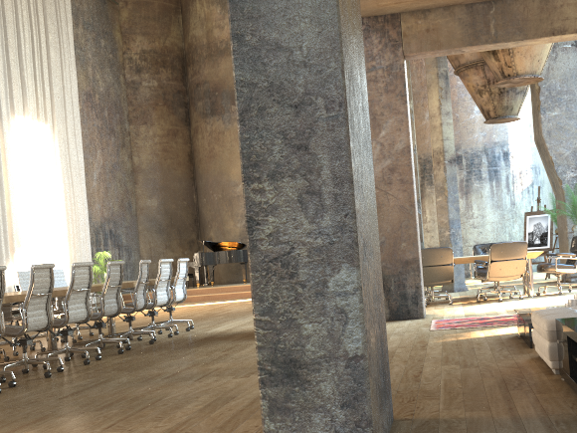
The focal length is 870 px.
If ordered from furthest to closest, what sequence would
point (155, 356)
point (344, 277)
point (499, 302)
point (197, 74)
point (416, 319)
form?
point (197, 74) → point (499, 302) → point (416, 319) → point (155, 356) → point (344, 277)

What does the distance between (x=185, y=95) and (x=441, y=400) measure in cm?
2334

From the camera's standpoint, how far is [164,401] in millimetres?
5750

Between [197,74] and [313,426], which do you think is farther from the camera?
[197,74]

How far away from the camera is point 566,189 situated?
16912 millimetres

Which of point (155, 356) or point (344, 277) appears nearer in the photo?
point (344, 277)

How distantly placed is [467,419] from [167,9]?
80.1ft

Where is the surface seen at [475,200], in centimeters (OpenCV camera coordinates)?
(512, -42, 2405)

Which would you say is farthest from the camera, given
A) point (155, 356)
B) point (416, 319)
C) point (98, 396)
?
point (416, 319)

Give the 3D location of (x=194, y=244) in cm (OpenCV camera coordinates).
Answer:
(-290, 87, 2702)

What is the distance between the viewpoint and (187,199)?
88.5ft

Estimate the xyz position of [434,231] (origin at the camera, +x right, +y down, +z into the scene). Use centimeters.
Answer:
(406, 43, 2436)

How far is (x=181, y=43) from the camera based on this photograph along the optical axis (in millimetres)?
27512

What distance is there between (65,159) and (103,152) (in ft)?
9.58

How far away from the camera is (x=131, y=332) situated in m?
10.6

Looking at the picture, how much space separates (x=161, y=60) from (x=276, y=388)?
24236 mm

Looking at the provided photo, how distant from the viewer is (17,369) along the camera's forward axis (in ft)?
28.5

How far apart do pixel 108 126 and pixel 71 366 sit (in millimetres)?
16671

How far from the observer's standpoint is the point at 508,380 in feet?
17.9

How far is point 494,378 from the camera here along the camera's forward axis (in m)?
5.57

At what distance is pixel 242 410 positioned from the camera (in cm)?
514

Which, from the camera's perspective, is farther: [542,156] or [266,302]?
[542,156]

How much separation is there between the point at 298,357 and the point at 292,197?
638 millimetres
